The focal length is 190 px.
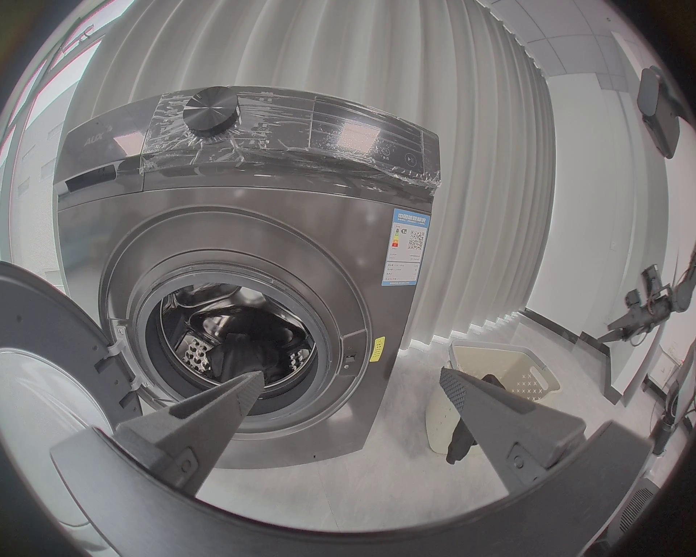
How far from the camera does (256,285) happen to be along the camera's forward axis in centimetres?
21.7

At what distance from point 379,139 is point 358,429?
1.996 ft

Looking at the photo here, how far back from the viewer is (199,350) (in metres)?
0.45

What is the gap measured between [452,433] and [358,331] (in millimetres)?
465

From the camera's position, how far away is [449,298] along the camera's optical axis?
3.541ft

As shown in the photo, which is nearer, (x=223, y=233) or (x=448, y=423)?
(x=223, y=233)

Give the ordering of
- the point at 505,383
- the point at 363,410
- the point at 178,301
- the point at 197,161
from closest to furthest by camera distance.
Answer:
the point at 197,161
the point at 363,410
the point at 178,301
the point at 505,383

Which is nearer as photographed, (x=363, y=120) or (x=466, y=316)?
(x=363, y=120)

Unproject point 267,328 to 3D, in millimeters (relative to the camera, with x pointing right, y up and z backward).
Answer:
(-258, -163, -569)

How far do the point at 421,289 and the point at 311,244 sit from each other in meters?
0.79

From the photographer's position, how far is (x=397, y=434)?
0.55 meters

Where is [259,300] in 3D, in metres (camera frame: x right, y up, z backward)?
(-0.257, -0.066, -0.516)

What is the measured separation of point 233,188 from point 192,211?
0.178ft

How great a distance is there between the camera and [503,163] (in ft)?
2.65

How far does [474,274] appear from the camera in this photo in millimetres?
1085

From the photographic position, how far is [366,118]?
0.18m

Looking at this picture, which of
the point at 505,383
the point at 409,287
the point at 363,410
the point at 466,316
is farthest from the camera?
the point at 466,316

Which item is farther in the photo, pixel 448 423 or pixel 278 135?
pixel 448 423

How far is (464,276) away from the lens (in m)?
1.01

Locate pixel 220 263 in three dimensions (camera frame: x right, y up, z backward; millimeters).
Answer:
(-151, 17, -199)

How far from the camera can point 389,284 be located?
27.4cm

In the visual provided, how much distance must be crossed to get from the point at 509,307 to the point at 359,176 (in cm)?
202.1

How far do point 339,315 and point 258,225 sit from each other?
165 mm
